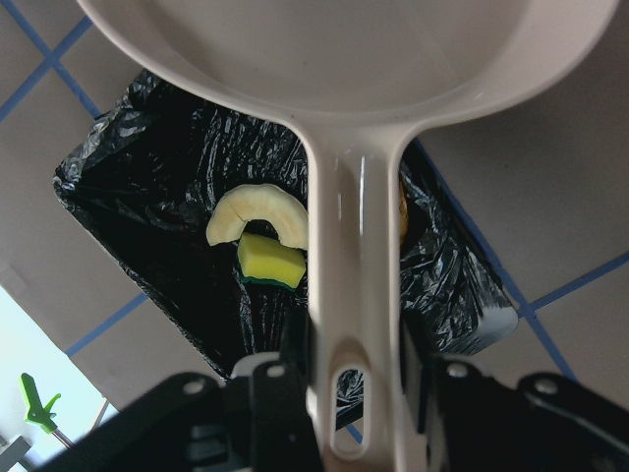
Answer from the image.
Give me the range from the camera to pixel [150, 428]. 9 centimeters.
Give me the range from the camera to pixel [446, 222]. 38 centimeters.
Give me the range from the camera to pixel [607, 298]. 45 centimeters.
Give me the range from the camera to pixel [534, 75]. 17 centimeters.
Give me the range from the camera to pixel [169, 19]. 19 centimeters.
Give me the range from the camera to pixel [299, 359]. 12 centimeters.
